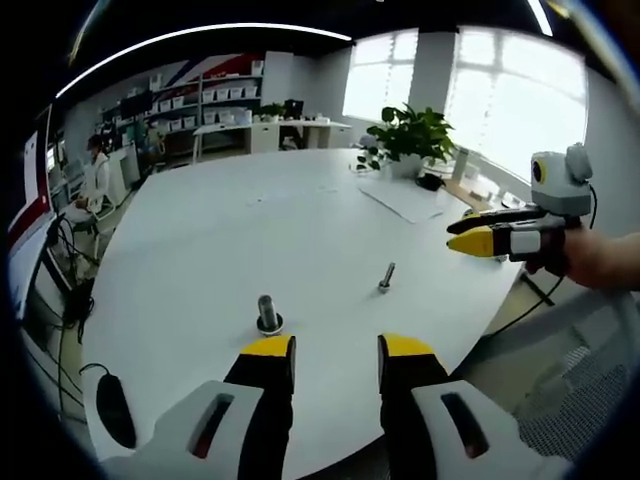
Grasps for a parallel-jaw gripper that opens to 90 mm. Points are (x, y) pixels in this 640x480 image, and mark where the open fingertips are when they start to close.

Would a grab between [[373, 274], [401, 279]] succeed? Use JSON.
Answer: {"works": true}

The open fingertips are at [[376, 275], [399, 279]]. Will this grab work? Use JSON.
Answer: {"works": true}

